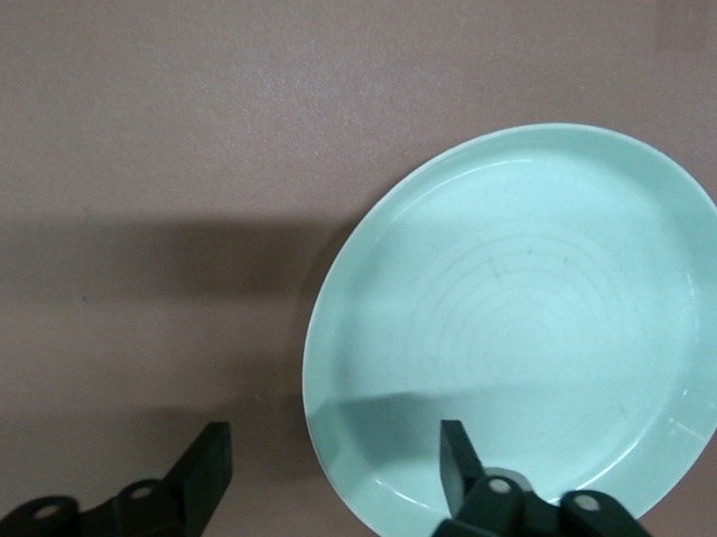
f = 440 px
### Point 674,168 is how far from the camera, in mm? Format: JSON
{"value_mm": 162}

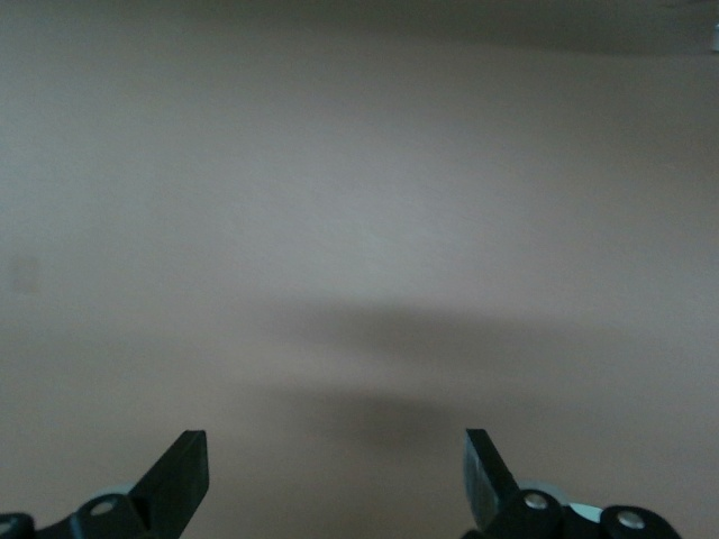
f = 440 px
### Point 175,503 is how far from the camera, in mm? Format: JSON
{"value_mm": 125}

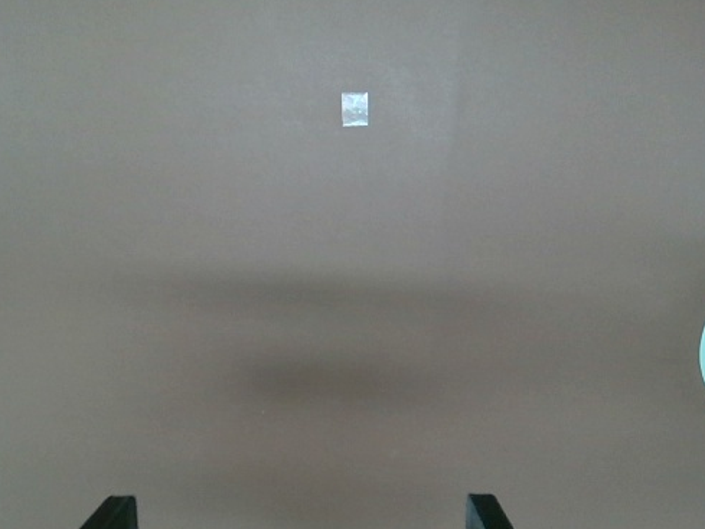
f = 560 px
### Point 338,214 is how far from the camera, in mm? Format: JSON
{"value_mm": 539}

